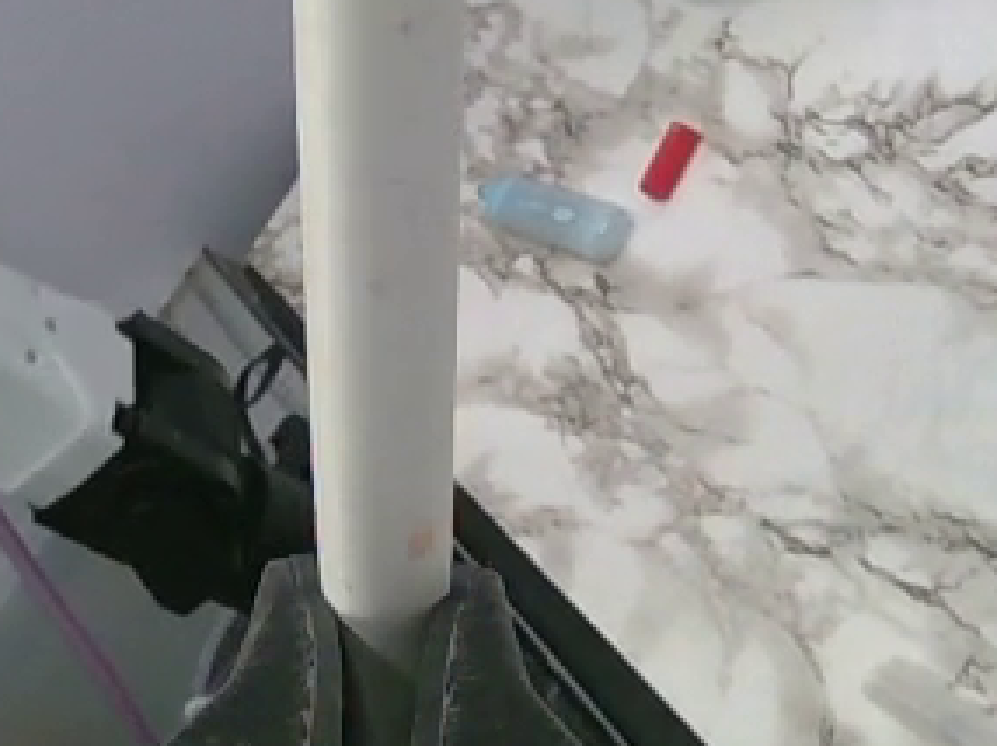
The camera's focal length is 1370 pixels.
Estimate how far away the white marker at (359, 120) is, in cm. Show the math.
Actual size ≈ 1.2 cm
Opposite edges: (298, 120), (461, 120)
Size in the image = 461 − 298 = 163 px
Distance = focal length × actual size ÷ size in the image = 1370 × 1.2 ÷ 163 = 10.1 cm
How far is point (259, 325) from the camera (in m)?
0.744
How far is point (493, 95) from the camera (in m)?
0.673
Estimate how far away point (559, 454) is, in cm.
53.7
